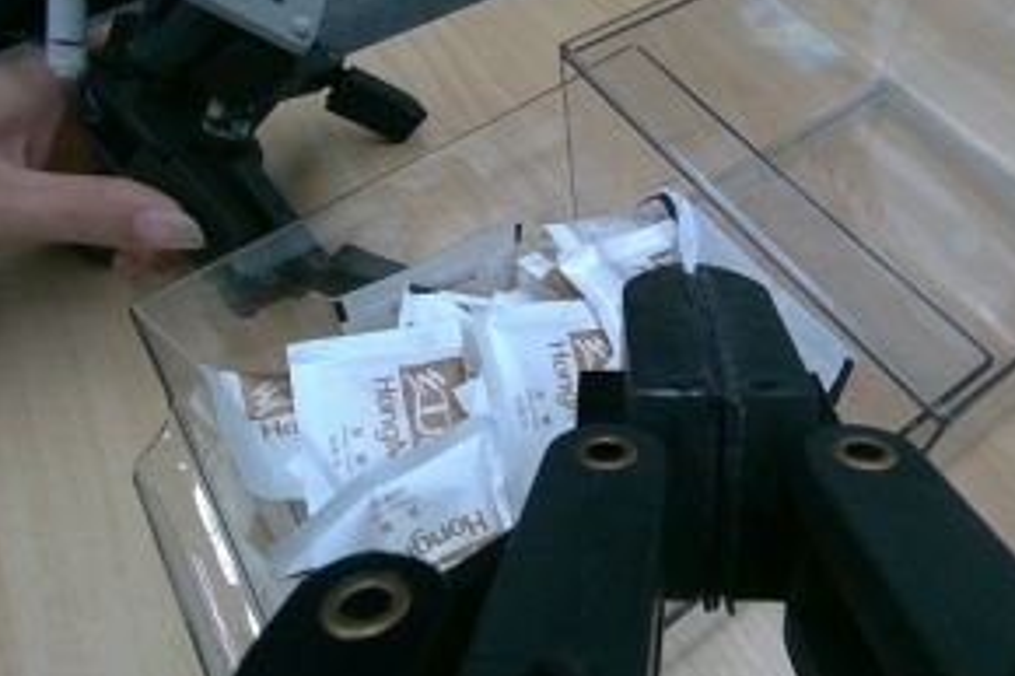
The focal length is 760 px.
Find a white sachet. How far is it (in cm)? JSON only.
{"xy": [379, 380], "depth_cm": 22.0}
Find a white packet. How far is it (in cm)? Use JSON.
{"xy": [425, 506], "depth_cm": 19.2}
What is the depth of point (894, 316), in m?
0.185
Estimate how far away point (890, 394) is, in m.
0.176
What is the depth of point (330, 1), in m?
1.401
